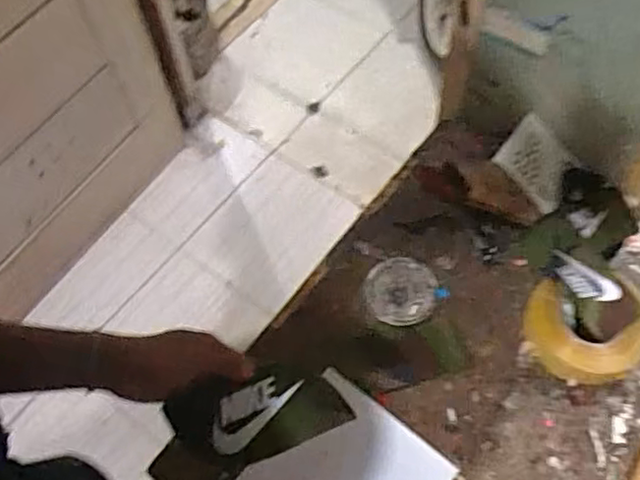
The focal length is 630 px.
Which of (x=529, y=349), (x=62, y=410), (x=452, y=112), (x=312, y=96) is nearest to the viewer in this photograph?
(x=529, y=349)

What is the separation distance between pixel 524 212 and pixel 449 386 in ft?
0.915

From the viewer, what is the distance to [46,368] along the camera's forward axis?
552mm

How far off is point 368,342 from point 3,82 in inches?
45.40

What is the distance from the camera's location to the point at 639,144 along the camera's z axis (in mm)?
870

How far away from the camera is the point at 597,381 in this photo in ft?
2.746

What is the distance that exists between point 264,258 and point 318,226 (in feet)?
0.576

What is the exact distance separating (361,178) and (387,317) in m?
1.024

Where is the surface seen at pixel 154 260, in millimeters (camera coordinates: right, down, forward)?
(-478, 58, 1834)

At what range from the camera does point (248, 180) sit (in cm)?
199.3

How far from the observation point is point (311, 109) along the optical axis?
211.9 cm

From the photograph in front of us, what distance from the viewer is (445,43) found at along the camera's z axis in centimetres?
207.5

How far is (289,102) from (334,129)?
0.787 ft

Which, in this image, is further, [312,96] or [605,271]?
[312,96]

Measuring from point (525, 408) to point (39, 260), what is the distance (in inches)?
52.62

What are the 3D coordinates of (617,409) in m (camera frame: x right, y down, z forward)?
(0.391, 0.223, 0.832)

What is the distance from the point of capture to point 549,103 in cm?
92.0

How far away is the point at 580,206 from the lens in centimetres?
92.6

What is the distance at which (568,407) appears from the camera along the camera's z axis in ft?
2.746

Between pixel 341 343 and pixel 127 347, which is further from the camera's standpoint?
pixel 341 343

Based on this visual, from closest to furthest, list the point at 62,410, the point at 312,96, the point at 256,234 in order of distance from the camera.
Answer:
the point at 62,410 → the point at 256,234 → the point at 312,96

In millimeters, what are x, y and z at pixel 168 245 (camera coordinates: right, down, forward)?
(-445, 16, 1863)
